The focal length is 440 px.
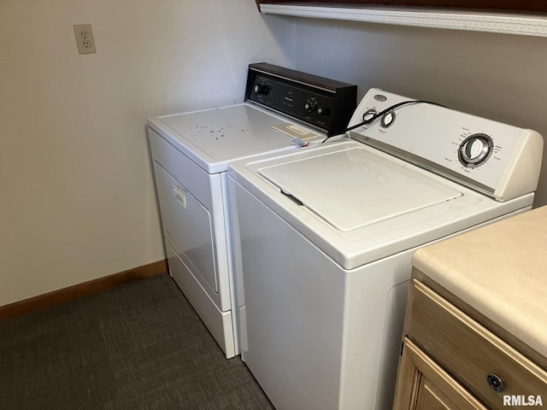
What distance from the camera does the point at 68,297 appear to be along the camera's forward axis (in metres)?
2.22

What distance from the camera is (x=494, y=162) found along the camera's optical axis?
3.83 feet

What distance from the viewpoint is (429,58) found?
1.60 metres

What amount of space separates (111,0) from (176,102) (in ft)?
1.64

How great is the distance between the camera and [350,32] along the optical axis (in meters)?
1.93

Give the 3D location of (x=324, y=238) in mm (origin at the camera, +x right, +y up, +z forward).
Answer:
(116, -77, 1009)

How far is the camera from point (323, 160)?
1448mm

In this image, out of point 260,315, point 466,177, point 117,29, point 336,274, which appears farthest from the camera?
point 117,29

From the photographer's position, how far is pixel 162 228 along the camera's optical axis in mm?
2318

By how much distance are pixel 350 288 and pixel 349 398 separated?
346mm

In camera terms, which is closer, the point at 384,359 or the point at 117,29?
the point at 384,359

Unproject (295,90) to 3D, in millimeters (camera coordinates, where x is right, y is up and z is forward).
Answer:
(94, 493, 1905)

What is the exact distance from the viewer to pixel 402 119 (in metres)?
1.44

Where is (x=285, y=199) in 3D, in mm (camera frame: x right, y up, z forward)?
(31, 15, 1188)

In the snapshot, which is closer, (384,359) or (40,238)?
(384,359)

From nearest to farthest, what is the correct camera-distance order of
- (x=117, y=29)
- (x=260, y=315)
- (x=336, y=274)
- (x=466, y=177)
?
(x=336, y=274), (x=466, y=177), (x=260, y=315), (x=117, y=29)

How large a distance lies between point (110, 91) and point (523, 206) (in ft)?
5.51

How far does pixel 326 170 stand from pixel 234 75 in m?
1.06

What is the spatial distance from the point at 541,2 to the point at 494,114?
0.34 m

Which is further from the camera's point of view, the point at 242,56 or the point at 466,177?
the point at 242,56

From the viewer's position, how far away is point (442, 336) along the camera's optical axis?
2.86 feet

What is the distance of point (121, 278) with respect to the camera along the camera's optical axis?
2.32 m

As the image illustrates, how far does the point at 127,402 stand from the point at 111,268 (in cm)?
81
